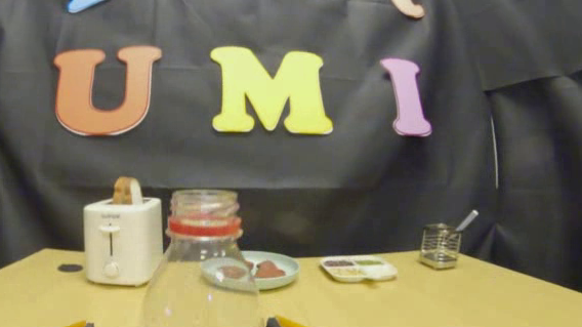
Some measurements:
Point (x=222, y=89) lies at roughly 91.8 cm from the camera.
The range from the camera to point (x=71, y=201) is 74.2 cm.
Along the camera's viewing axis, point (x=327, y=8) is 107.5 cm out.
